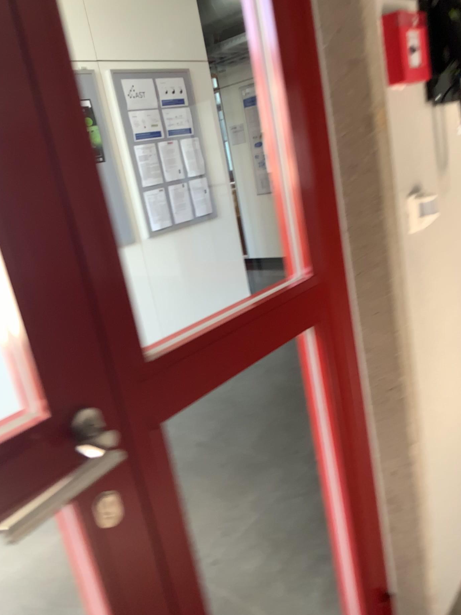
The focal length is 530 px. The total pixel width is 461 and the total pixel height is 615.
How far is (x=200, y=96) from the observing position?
4.43 m

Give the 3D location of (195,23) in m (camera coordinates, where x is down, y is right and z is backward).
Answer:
(-2.38, -0.30, -4.42)

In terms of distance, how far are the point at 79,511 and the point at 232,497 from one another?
165 cm

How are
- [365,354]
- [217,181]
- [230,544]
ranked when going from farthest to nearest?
[217,181] > [230,544] > [365,354]

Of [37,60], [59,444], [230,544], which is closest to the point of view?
[37,60]

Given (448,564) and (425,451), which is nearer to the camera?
(425,451)

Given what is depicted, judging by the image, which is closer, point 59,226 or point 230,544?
point 59,226

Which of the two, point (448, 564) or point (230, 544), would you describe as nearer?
point (448, 564)

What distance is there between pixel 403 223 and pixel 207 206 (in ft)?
11.7

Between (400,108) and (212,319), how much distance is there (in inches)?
26.3

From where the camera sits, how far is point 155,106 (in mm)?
4040

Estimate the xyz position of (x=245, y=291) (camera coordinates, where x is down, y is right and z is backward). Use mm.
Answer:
(-149, 140, -4994)

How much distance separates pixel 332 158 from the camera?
3.39ft

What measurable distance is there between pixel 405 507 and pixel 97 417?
0.86m

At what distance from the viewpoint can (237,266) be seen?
4.98m

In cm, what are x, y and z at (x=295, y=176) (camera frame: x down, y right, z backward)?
(-23, 12, -94)

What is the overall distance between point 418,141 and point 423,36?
0.22 m

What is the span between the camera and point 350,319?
3.61 ft

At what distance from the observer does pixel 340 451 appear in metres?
1.11

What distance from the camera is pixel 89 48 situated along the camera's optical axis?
140 inches

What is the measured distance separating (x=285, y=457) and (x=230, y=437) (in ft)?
1.16

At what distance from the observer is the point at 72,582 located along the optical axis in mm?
1917

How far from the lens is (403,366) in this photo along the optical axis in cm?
112
